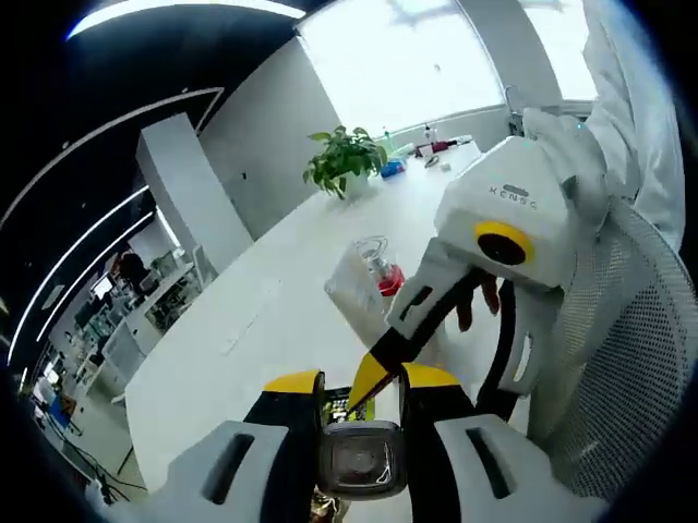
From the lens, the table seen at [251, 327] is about 51 centimetres away.
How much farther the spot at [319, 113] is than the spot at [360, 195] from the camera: 113 centimetres.
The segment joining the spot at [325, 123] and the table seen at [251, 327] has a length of 242 centimetres.
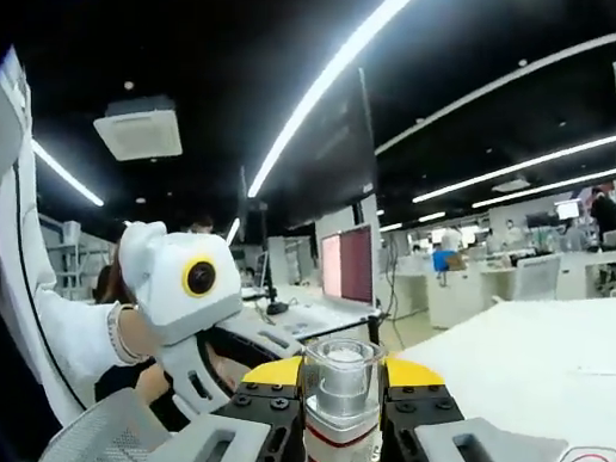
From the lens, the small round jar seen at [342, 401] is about 8 centimetres away.
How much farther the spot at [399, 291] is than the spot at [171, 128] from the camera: 127 centimetres.
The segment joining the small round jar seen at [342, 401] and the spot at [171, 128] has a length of 271 centimetres.
